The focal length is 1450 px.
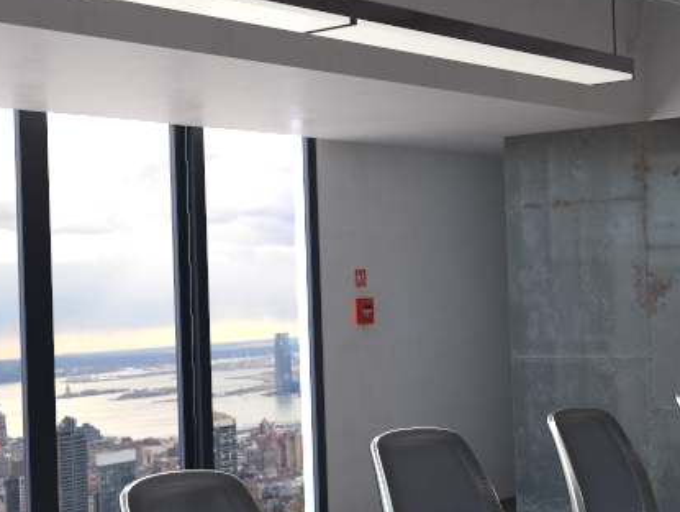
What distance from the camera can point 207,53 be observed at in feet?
18.9

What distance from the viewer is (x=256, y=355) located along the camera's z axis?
28.8 ft

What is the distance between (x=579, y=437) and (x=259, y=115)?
3.57 meters

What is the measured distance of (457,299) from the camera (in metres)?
10.5

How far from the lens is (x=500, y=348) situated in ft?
35.9

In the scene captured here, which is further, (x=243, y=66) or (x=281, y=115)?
(x=281, y=115)

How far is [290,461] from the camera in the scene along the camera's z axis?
9.01 meters

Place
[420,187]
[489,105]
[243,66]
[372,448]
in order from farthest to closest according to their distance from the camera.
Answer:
[420,187] → [489,105] → [243,66] → [372,448]

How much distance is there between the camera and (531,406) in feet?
30.5

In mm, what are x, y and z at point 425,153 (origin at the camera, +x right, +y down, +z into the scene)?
(594, -719, 10255)

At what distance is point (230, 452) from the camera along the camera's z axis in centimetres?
858

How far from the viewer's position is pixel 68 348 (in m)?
7.69

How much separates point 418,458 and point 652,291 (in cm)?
490

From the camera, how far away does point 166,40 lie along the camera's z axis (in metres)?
5.59

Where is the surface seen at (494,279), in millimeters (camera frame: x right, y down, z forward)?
(1143, 177, 10900)

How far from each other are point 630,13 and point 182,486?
6058 millimetres

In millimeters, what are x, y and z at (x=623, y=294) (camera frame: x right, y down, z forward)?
(1715, 234, 8920)

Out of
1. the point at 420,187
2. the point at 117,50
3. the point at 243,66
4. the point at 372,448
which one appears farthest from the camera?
the point at 420,187

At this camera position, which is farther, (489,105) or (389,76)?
(489,105)

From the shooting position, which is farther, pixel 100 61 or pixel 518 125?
pixel 518 125

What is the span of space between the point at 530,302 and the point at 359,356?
1163 millimetres

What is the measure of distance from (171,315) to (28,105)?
5.71ft

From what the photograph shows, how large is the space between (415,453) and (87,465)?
155 inches
